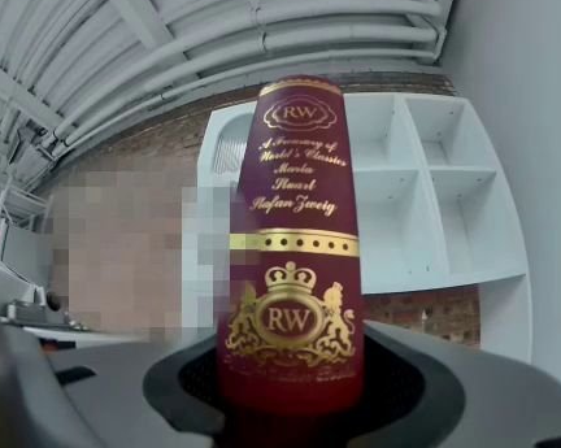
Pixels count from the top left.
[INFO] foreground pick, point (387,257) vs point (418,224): point (418,224)
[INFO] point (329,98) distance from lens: 9.1 centimeters
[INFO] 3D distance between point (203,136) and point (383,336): 137.5 centimeters
